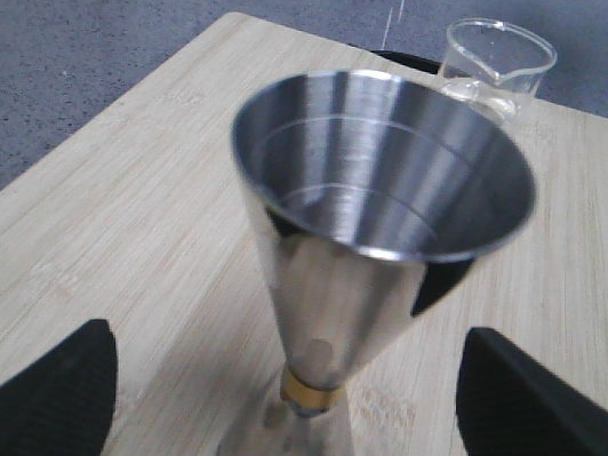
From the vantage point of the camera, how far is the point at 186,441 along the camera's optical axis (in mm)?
168

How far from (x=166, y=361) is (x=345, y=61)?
0.782 ft

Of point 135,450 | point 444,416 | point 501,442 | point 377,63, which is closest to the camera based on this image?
point 501,442

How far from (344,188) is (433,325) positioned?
4.62 inches

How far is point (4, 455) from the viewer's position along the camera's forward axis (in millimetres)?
71

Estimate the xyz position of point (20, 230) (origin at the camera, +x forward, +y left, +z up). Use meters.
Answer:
(0.217, 0.109, -0.001)

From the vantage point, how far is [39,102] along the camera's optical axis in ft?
1.010

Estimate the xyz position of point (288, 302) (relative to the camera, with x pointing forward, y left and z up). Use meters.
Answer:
(0.094, 0.003, -0.012)

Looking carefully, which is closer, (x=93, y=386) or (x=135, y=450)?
(x=93, y=386)

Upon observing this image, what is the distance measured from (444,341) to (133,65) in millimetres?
256

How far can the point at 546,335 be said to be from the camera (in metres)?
0.216

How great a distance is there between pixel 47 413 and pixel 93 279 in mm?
130

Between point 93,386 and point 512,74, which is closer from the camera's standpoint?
point 93,386

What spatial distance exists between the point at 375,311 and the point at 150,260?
0.148 meters

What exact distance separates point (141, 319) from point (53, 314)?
2.9cm

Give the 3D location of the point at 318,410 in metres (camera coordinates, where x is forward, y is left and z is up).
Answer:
(0.129, -0.003, -0.041)

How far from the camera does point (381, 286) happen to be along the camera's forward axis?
7.8cm

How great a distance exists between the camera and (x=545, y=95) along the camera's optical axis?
399 millimetres

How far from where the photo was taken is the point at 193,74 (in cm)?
31.7

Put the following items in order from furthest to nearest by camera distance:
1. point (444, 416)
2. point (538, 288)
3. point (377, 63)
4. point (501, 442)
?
1. point (377, 63)
2. point (538, 288)
3. point (444, 416)
4. point (501, 442)

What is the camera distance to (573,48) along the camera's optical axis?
1.524 feet

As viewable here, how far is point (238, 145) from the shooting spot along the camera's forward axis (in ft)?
0.282

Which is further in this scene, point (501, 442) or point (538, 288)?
point (538, 288)
